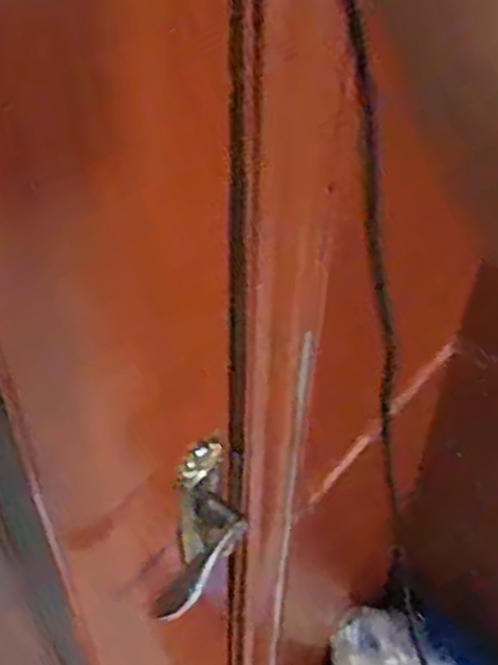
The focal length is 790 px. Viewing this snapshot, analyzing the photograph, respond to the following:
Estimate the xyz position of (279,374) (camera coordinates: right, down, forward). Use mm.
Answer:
(24, 33, 603)

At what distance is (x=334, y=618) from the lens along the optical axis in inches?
48.66

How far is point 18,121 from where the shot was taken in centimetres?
77.6

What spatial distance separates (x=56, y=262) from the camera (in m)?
0.90

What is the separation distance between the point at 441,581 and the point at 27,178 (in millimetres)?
835

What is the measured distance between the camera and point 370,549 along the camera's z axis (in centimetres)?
121.9

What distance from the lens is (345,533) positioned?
1.23 metres

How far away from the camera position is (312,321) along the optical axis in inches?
23.20

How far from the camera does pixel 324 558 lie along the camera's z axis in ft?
4.07

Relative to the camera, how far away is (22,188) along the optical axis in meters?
0.83

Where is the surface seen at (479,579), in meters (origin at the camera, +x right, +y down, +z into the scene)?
(0.359, 0.384, 1.204)

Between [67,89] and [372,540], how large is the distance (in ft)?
2.63

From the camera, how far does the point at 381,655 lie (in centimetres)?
121.0

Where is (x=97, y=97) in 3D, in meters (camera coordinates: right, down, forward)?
(-0.139, -0.214, 0.751)
